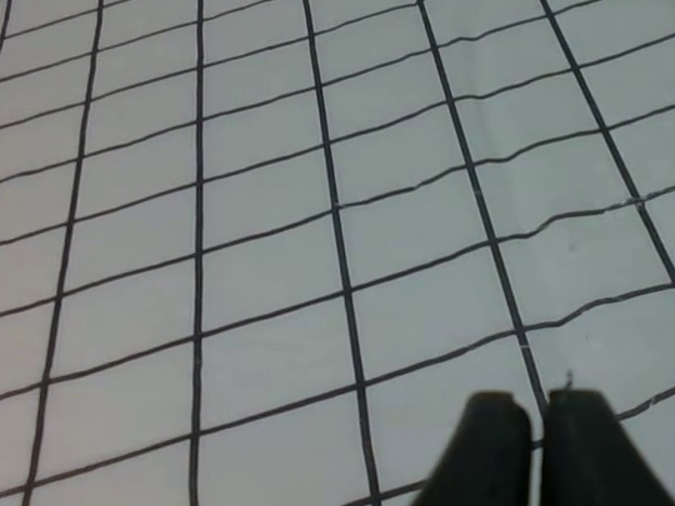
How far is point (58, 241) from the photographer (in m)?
0.398

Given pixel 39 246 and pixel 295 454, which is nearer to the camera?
pixel 295 454

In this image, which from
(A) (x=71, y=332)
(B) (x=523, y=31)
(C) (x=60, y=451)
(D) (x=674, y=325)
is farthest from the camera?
(B) (x=523, y=31)

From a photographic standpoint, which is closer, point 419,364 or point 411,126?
point 419,364

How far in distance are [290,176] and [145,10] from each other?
15.6 cm

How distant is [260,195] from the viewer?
1.267ft

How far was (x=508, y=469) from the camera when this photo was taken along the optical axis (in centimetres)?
9.6

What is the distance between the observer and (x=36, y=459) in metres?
0.331

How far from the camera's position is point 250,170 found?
0.397 meters

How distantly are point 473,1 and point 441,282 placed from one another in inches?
6.10

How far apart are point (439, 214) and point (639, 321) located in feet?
0.262

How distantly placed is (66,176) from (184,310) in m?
0.097

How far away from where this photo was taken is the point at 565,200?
342 mm

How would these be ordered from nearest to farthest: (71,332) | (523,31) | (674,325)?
(674,325) < (71,332) < (523,31)

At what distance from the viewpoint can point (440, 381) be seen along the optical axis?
0.304 meters

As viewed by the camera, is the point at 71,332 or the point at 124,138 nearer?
the point at 71,332

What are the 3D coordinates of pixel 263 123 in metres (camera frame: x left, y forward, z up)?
(0.027, 0.417, 0.047)

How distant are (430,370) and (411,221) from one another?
0.204 ft

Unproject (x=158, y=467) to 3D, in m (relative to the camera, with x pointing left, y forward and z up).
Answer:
(0.047, 0.316, -0.057)

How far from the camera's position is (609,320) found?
30.3 centimetres

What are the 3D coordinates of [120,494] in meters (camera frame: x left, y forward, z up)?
(0.056, 0.313, -0.063)

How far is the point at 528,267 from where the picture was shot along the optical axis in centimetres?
32.5
